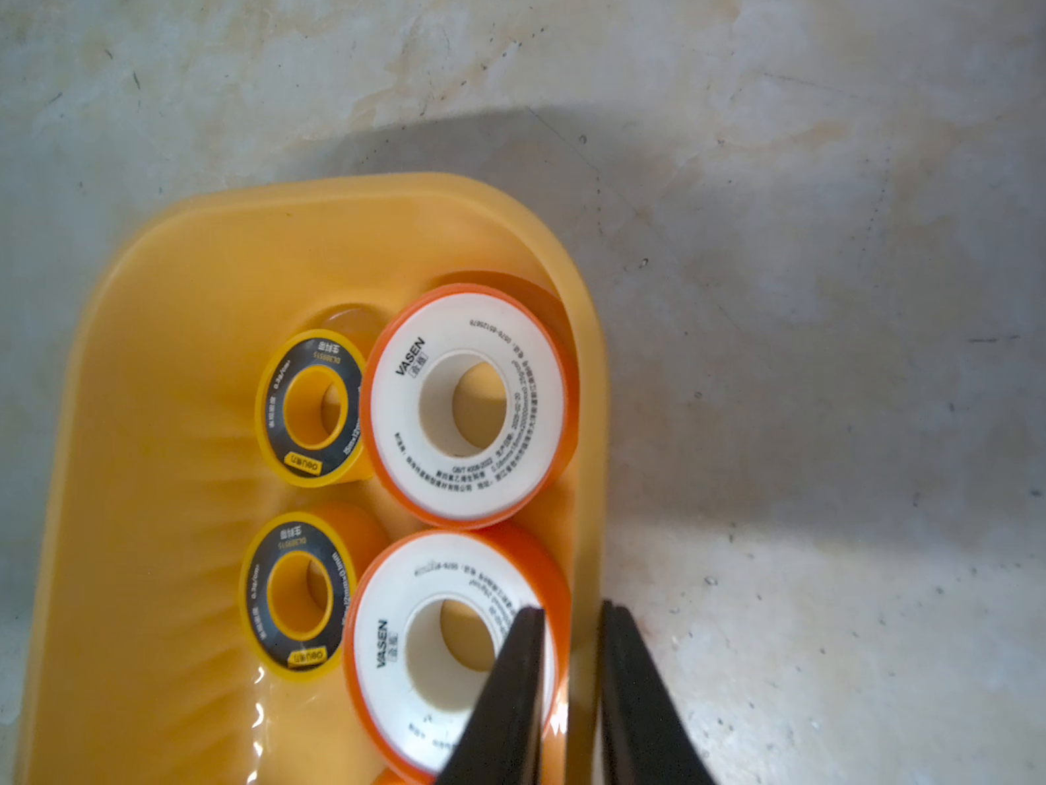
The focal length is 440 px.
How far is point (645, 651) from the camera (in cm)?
7.8
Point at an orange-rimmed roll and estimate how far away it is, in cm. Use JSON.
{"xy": [461, 483], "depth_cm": 12.6}
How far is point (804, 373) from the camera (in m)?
0.14
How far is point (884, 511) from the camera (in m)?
0.13
